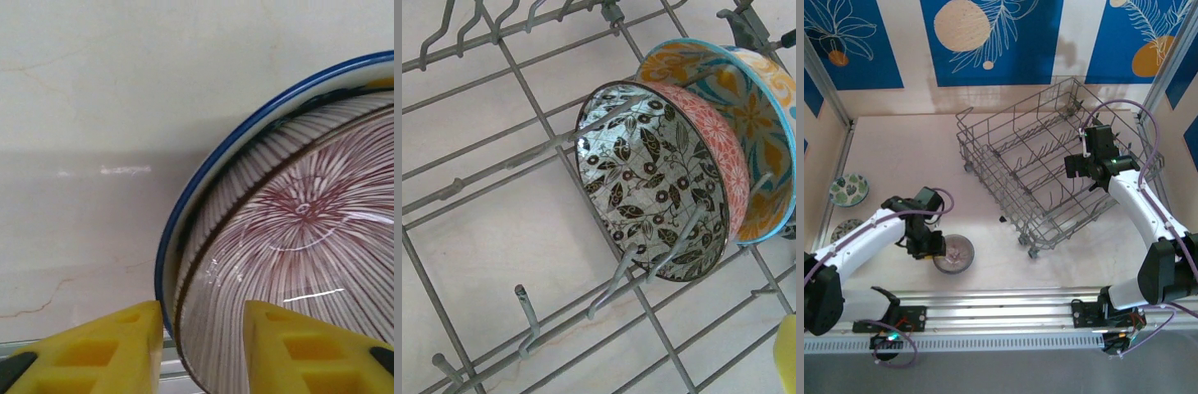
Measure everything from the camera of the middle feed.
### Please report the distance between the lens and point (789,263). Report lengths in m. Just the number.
0.322

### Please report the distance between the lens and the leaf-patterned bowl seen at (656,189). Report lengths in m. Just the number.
0.273

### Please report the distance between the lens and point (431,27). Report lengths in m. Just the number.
0.282

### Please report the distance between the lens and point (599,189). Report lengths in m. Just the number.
0.274

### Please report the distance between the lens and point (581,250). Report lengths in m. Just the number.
0.281

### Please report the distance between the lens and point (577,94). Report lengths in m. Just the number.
0.309

